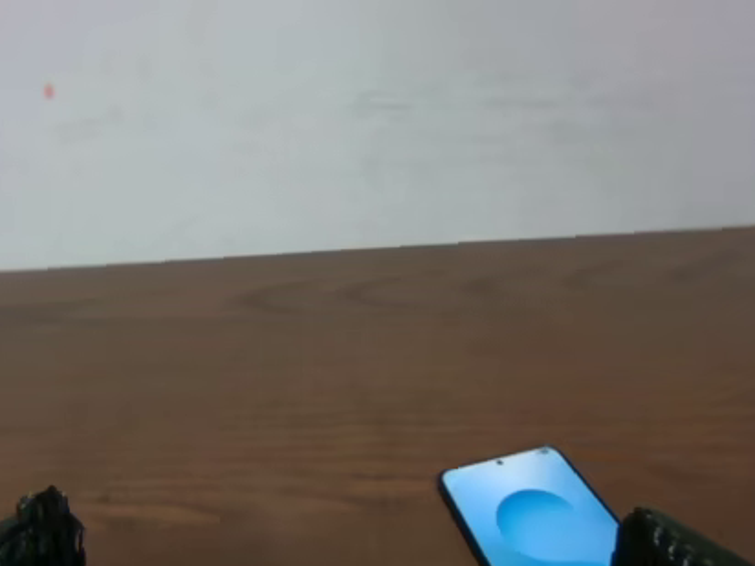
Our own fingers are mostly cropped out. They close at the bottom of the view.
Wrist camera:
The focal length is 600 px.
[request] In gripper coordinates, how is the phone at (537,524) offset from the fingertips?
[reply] 97 millimetres right, then 146 millimetres down, then 154 millimetres forward
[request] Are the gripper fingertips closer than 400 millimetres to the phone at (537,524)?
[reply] Yes
